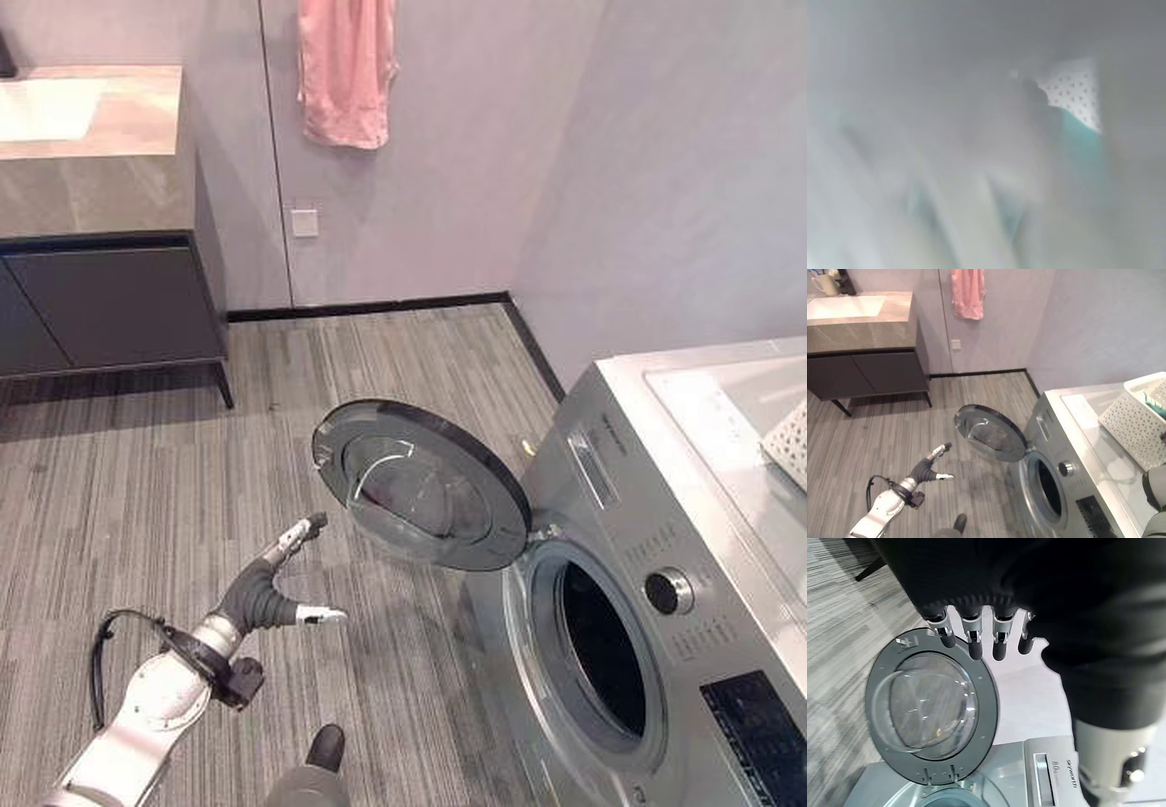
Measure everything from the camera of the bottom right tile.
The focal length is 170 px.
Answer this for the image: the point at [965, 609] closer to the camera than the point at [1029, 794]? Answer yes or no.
yes

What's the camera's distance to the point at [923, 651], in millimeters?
446

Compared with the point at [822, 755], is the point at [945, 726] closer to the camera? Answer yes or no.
yes

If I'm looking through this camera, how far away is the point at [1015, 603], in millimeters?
72

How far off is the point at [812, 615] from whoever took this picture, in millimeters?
595

